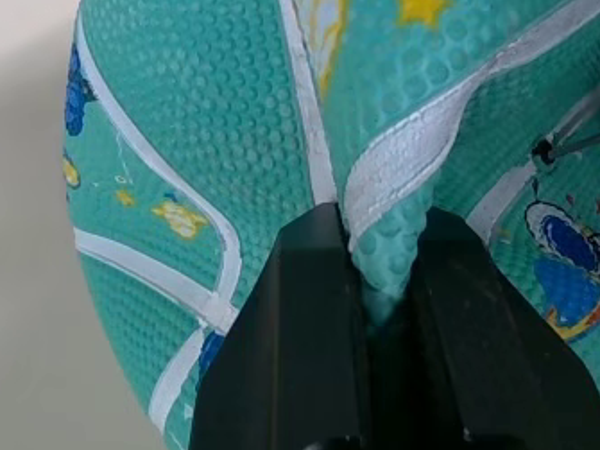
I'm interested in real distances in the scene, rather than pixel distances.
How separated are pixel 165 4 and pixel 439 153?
53mm

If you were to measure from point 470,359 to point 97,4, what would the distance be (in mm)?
86

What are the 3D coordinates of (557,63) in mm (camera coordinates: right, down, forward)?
(36, -23, 97)

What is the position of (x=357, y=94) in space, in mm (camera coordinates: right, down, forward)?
(6, -14, 76)

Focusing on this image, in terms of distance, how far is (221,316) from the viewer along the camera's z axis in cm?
11.7

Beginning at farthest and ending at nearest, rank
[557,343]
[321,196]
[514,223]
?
[514,223]
[321,196]
[557,343]

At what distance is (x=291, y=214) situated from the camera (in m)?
0.103

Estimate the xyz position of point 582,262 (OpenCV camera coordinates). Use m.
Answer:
(0.048, 0.006, 0.122)

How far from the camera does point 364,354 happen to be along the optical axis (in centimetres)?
6.7

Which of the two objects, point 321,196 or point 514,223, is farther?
point 514,223

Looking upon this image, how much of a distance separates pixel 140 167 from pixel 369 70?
56 millimetres

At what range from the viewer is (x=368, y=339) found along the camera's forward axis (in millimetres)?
75

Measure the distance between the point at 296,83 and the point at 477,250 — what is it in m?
0.033

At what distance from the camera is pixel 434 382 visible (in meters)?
0.066

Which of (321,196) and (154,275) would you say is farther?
(154,275)

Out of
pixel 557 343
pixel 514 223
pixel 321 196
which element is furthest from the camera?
pixel 514 223

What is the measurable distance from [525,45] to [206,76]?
46 mm

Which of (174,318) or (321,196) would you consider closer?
(321,196)

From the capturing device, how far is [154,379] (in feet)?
0.419

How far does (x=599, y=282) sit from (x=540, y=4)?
0.056m

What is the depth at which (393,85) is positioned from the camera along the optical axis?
7.4 centimetres

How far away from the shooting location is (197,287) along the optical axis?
0.119 meters

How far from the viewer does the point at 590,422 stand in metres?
0.063
